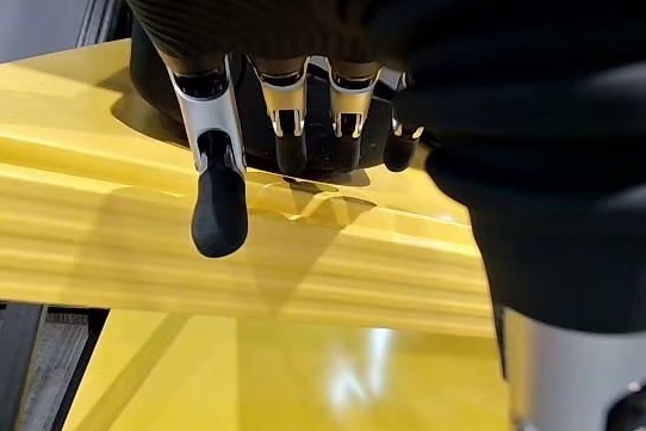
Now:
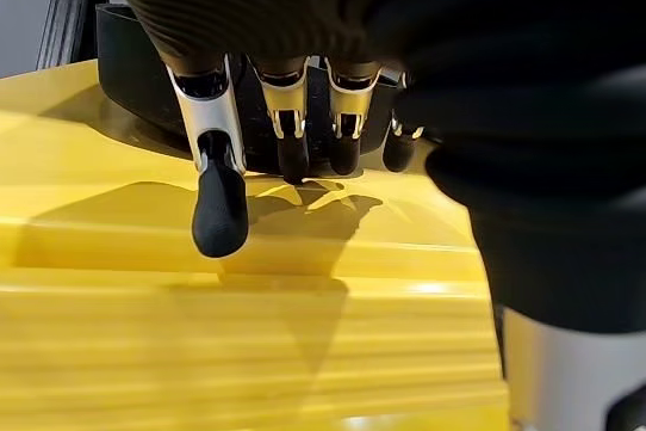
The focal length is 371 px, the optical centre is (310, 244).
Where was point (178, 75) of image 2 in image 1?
on the gripper
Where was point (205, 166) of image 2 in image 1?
on the gripper
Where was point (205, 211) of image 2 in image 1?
on the gripper
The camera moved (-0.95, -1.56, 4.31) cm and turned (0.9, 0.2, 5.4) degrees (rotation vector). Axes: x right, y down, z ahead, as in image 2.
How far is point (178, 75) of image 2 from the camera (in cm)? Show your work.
Same point in image 1: it moves with the camera, so can't triangulate
Depth ~ 10.3 cm
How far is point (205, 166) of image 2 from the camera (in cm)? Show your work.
Same point in image 1: it moves with the camera, so can't triangulate
Depth ~ 11.1 cm
